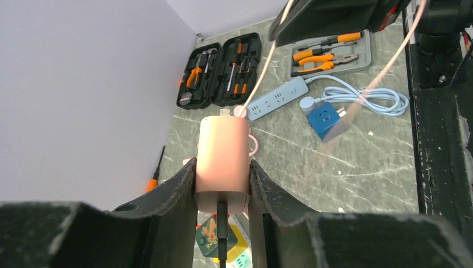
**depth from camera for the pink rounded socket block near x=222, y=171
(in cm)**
11 cm

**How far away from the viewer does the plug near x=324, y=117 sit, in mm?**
518 mm

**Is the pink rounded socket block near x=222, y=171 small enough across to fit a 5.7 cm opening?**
Yes

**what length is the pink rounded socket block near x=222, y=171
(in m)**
0.04 m

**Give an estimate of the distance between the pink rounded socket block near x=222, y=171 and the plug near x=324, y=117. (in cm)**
45 cm

